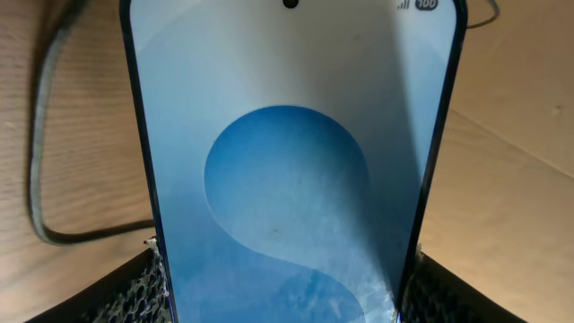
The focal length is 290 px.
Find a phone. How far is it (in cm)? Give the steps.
Position in the image: (291, 89)
Opposite edges: (144, 161), (435, 161)
Apparent size = 435 - 144 = 291 px
Physical size ≈ 7.7 cm
Depth = focal length * physical size / apparent size = 290 * 7.7 / 291 = 7.7 cm
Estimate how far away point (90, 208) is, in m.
0.19
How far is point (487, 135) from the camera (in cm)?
75.9
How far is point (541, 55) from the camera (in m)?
0.67
